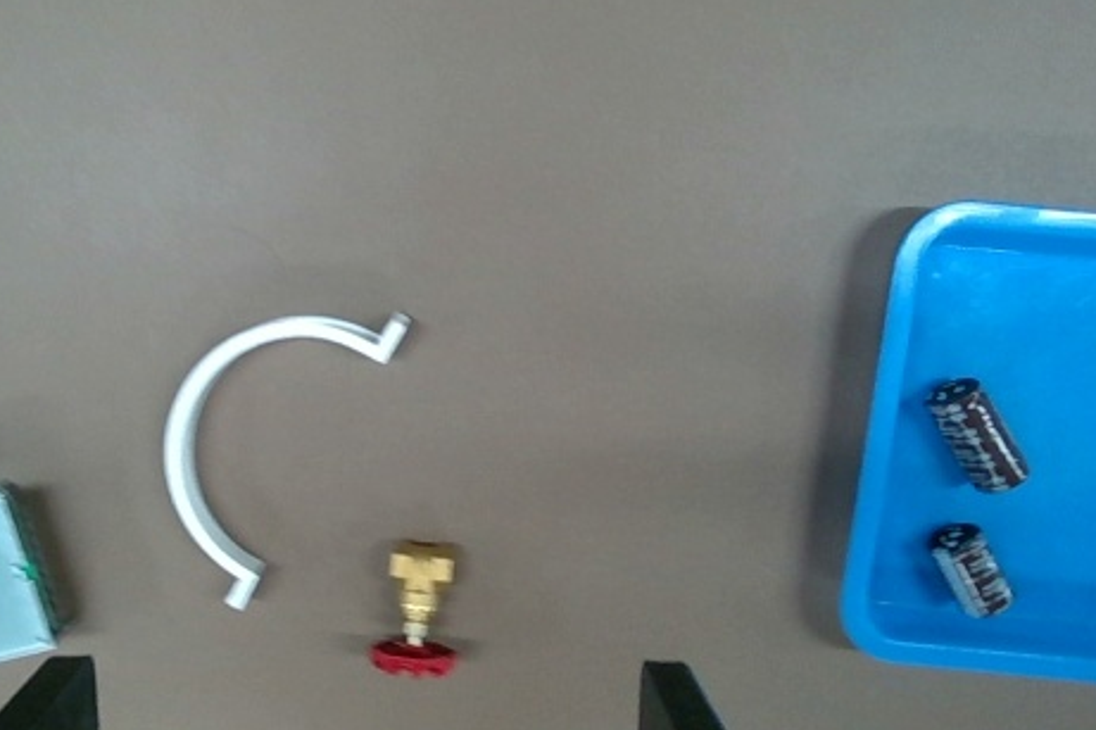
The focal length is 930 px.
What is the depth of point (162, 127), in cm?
53.1
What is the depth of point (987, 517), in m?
0.541
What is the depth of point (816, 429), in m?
0.541
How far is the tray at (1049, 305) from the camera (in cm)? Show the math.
Actual span ≈ 26.1 cm
Edge pixels: (1007, 671), (1049, 209)
Span in the image = √((1049 - 1007)² + (671 - 209)²) = 464 px
Distance from the camera = focal length · actual span / span in the image = 930 · 26.1 / 464 = 52.3 cm
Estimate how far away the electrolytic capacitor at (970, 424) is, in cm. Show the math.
Actual span ≈ 6.6 cm
Edge pixels: (947, 384), (1008, 489)
Span in the image = √((1008 - 947)² + (489 - 384)²) = 121 px
Distance from the camera = focal length · actual span / span in the image = 930 · 6.6 / 121 = 50.7 cm
